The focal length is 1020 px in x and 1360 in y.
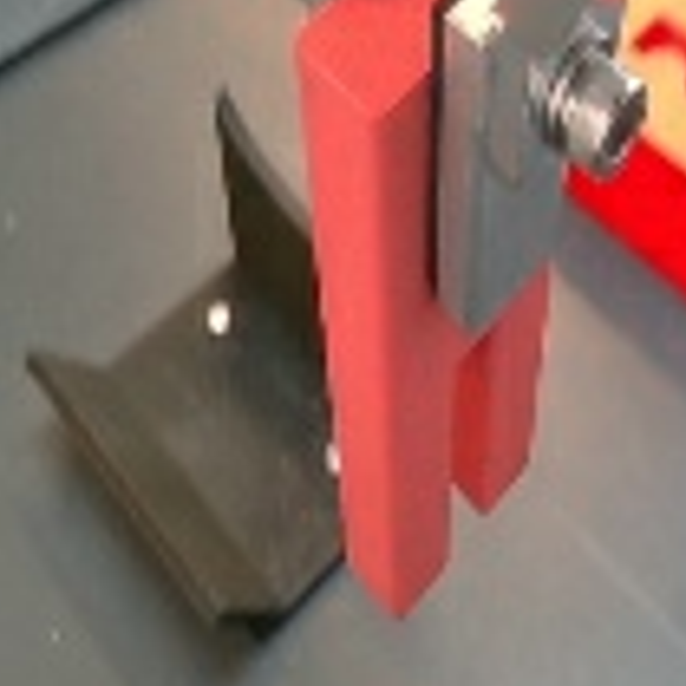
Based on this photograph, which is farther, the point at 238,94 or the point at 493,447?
the point at 238,94

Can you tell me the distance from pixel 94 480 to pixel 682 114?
0.890 feet

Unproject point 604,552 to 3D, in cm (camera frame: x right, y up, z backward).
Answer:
(10.1, -6.1, -38.7)

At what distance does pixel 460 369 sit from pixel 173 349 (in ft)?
0.87

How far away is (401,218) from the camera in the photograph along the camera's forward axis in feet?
0.45

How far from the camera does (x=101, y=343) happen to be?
0.45m

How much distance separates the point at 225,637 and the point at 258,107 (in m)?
0.22

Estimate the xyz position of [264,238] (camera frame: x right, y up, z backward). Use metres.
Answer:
(-0.032, 0.032, -0.426)

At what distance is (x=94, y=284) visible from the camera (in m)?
0.47

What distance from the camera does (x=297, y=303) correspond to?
1.401 ft

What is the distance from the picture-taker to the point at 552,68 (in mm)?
114

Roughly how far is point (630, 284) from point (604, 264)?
14mm

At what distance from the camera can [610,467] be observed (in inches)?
15.98

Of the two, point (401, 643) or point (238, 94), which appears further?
point (238, 94)

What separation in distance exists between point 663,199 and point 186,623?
23.9cm

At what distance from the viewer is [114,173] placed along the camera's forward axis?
1.650 feet

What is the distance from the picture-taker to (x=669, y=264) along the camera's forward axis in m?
0.45

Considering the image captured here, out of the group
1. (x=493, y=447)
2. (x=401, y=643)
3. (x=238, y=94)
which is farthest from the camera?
(x=238, y=94)

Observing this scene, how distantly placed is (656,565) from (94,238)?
0.27 metres

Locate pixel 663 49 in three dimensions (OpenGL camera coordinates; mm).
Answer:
(148, 102, -469)

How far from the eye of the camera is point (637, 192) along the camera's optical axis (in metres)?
0.45

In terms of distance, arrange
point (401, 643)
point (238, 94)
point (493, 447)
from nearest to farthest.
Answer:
point (493, 447), point (401, 643), point (238, 94)
